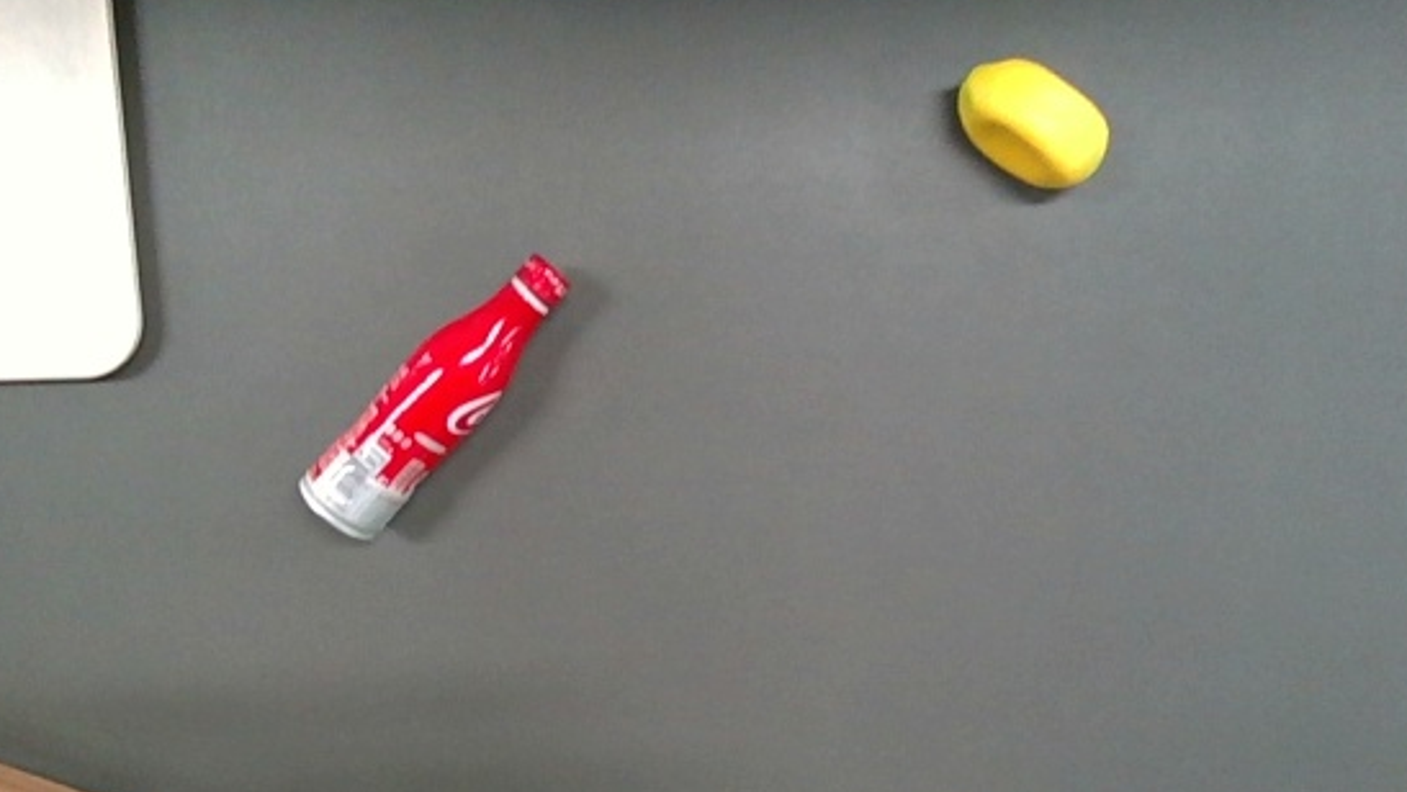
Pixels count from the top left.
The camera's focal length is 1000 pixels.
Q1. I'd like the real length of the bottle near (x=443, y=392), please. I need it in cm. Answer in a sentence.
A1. The longest side of the bottle near (x=443, y=392) is approximately 19.1 cm.

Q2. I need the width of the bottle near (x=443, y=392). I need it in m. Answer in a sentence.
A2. The real-world width of the bottle near (x=443, y=392) is close to 0.053 m.

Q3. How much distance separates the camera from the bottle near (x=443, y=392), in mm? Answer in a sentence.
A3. In camera coordinates, the bottle near (x=443, y=392) has a depth of 537 mm.

